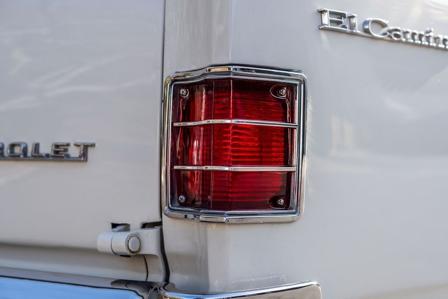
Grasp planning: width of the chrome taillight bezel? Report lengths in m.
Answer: 0.174 m
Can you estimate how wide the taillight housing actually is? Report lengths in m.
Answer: 0.187 m
